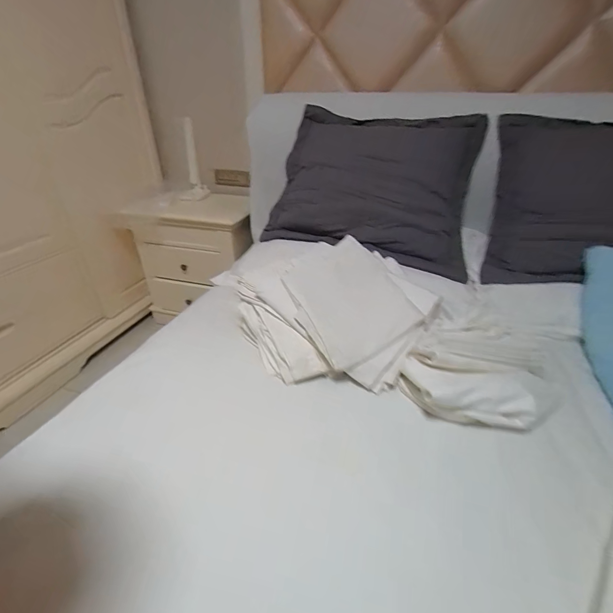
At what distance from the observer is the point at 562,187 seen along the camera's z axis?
3.178 ft

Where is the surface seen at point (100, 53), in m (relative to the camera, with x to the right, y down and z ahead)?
(-0.813, -0.996, 1.310)

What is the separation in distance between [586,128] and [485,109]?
0.271 metres

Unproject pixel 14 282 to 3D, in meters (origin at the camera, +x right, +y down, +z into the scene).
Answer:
(-1.204, -0.098, 1.370)

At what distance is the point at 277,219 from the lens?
1.136m

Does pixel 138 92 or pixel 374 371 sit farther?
pixel 138 92

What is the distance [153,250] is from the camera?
5.254 ft

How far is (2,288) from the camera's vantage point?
134.4cm

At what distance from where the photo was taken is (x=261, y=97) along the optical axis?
1.408 m

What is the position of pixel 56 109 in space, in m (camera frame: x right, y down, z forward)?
(-0.973, -0.766, 1.294)

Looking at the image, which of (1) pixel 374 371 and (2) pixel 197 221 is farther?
(2) pixel 197 221

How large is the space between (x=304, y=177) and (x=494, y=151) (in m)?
0.590

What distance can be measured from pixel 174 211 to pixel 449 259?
3.833 feet

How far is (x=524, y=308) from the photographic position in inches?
33.85

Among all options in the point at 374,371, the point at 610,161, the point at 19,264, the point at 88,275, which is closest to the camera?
the point at 374,371

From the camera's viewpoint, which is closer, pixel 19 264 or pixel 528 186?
pixel 528 186

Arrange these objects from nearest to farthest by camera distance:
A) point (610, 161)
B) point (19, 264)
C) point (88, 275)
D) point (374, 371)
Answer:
1. point (374, 371)
2. point (610, 161)
3. point (19, 264)
4. point (88, 275)

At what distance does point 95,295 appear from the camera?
159.5cm

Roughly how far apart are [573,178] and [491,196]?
0.207 metres

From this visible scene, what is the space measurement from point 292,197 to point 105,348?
127.5cm

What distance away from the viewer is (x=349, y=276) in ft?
2.519

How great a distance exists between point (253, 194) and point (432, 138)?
0.928 metres

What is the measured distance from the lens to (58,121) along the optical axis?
131.0 centimetres
